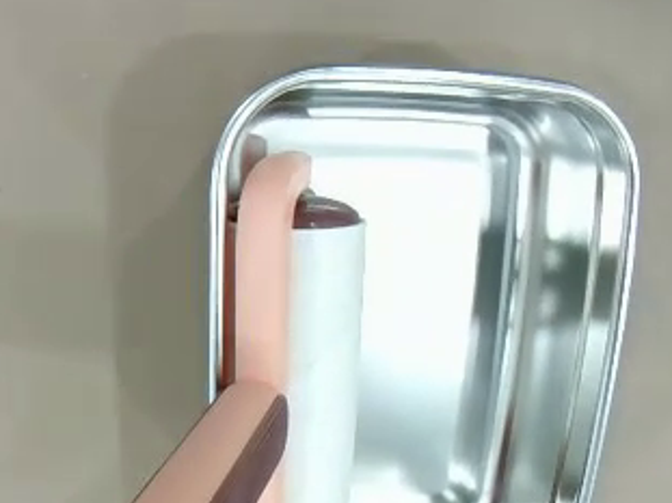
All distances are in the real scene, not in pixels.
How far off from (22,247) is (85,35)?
0.234ft

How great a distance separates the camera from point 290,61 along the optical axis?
0.250m

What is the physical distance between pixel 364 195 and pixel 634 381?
143 millimetres

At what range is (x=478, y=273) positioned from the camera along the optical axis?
28.1 cm

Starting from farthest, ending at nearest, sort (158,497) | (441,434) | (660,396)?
(660,396) → (441,434) → (158,497)

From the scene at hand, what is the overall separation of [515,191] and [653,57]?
8.1 cm

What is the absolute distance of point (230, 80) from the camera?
24.7cm

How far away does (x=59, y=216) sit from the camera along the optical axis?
0.241 m

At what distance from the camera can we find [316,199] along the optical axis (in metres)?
0.230

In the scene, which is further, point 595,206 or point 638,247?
point 638,247

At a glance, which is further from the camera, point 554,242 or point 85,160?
point 554,242

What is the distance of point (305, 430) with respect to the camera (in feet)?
0.731

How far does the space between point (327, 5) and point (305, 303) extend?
0.335 ft

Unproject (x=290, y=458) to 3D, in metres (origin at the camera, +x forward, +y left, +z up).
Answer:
(0.225, 0.013, -0.061)

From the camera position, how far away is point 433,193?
27.0cm

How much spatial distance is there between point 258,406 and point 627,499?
0.698 feet

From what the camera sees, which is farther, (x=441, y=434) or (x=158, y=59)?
(x=441, y=434)

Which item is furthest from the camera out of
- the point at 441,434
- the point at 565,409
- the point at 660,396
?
the point at 660,396

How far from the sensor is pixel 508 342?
0.284m

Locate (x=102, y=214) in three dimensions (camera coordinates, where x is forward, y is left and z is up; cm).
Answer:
(24.5, 7.4, 1.3)

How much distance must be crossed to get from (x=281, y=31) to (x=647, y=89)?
14.1cm

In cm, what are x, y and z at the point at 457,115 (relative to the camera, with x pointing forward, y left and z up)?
(26.3, -4.1, 4.6)

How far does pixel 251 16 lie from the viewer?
0.802 feet
